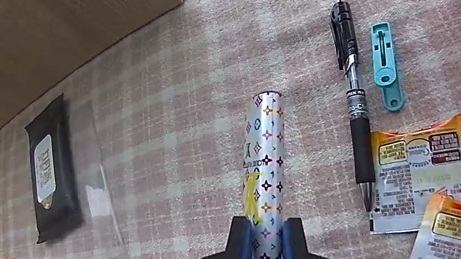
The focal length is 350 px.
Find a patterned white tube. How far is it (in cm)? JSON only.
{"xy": [264, 171], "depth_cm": 12.0}
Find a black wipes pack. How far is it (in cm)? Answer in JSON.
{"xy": [53, 166], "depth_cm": 28.9}
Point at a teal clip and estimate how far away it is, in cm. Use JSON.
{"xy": [385, 65], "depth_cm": 17.8}
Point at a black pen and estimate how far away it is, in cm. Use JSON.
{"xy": [352, 91], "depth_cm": 18.3}
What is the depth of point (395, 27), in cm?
18.7
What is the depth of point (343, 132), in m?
0.19
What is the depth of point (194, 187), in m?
0.22
